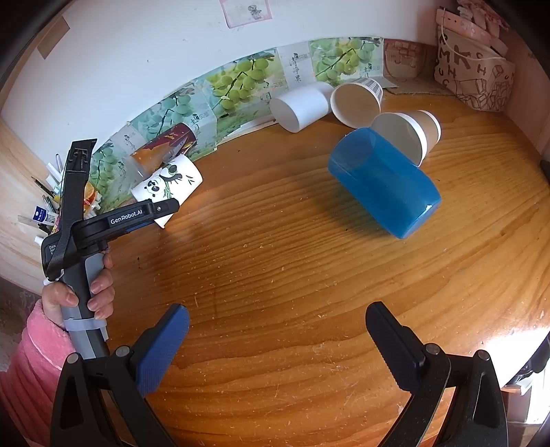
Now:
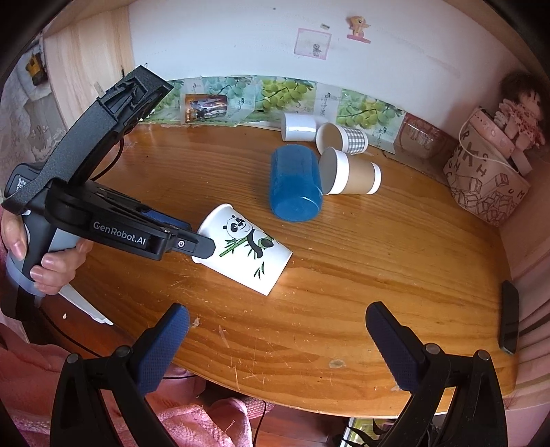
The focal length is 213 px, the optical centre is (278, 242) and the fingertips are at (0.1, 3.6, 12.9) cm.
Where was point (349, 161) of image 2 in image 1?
[414, 119]
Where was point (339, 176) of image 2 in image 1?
[422, 142]
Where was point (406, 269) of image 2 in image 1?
[502, 207]
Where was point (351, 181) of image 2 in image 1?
[428, 140]
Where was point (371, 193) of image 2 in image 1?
[435, 143]
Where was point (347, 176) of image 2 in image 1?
[425, 138]
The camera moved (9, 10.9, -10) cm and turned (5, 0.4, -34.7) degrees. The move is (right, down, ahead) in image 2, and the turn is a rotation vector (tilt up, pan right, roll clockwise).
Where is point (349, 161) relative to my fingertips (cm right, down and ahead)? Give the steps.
Same point in image 1: (414, 119)
Lens distortion: too large to triangulate
Estimated depth ≈ 26.8 cm
Right of the camera ≈ 9.9 cm
Down from the camera ≈ -11.3 cm
Offset = (right, down, depth) − fingertips = (9.9, -11.3, 26.8) − (0.1, 3.6, 12.9) = (9.8, -14.9, 13.9) cm
Would the fingertips close on that exact spot? no
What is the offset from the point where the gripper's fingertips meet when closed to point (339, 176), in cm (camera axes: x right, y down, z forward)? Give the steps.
Same point in image 1: (422, 142)
Lens distortion: too large to triangulate
Estimated depth ≈ 26.7 cm
Right of the camera ≈ 8.2 cm
Down from the camera ≈ -8.8 cm
Offset = (right, down, depth) − fingertips = (8.2, -8.8, 26.7) − (0.1, 3.6, 12.9) = (8.1, -12.4, 13.8) cm
Would the fingertips close on that exact spot? no
